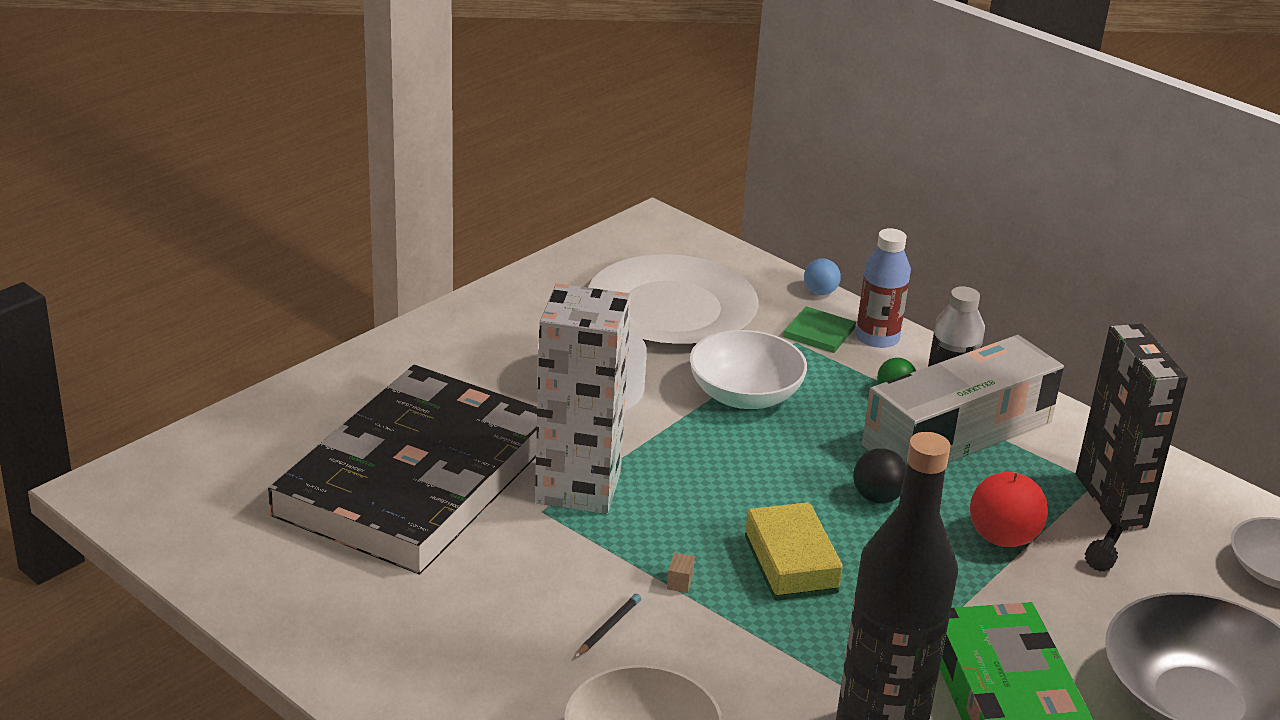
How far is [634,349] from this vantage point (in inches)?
74.63

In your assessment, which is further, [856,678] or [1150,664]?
[1150,664]

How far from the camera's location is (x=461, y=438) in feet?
5.803

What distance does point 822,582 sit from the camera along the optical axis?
164.2 centimetres

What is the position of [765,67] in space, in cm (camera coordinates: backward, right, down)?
(-235.0, 16.4, -38.2)

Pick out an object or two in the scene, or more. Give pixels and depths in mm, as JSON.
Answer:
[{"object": "block", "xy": [680, 572], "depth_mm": 1634}, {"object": "pencil", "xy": [609, 623], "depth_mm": 1593}]

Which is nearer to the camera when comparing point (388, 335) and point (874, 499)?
point (874, 499)

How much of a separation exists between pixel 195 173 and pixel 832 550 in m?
2.693

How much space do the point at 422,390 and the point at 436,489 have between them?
0.167 metres

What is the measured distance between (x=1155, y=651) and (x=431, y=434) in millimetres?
711

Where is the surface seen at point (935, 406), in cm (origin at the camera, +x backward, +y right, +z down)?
(-179.0, 29.4, 4.6)

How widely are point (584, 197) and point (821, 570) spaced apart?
2.456 m

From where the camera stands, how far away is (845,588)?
1662mm

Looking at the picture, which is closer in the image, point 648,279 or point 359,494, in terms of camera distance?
point 359,494

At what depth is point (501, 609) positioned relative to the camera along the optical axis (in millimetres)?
1613

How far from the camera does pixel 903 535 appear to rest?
1369 millimetres

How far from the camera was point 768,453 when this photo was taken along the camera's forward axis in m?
1.833

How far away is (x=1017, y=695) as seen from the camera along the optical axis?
1497mm
